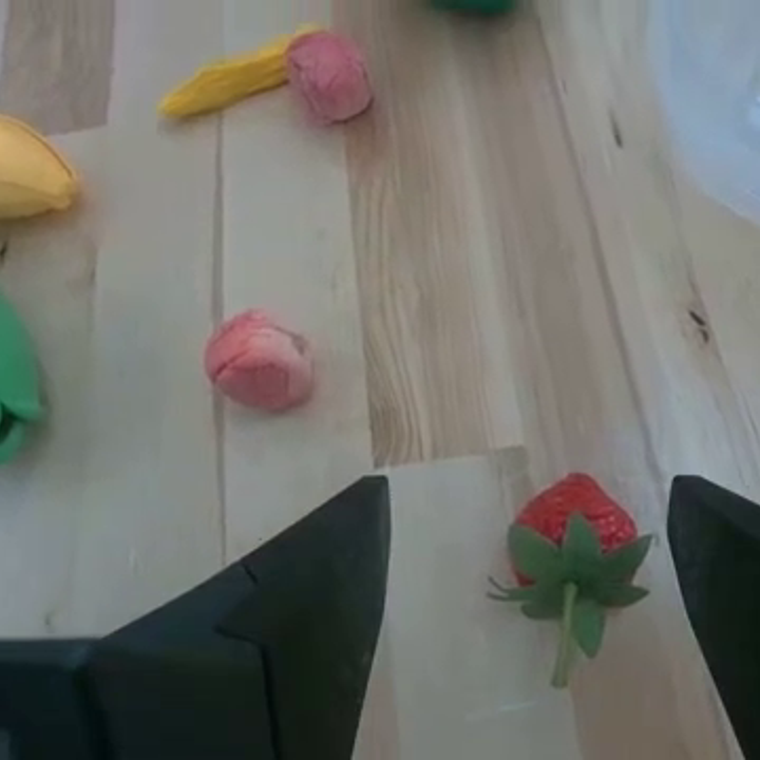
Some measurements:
The horizontal and vertical correction to target the strawberry at (579, 547) is 1.5 centimeters to the right and 3.6 centimeters down.
The forward distance from the fingertips along the tool axis to the strawberry at (579, 547) is 4.1 centimeters.
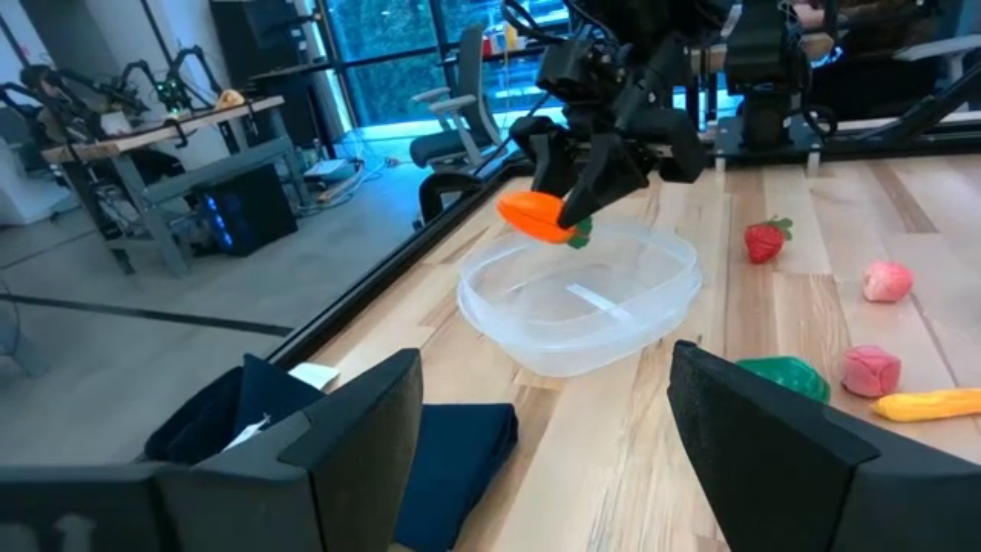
The forward distance from the fingertips along the tool axis to the small red strawberry at (768, 235) is 31.8 centimeters.
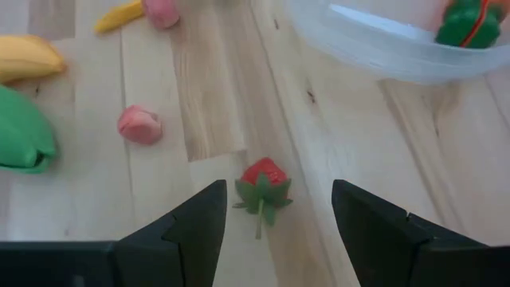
The forward distance from the fingertips along the tool axis to the small red strawberry at (263, 186) is 4.2 centimeters.
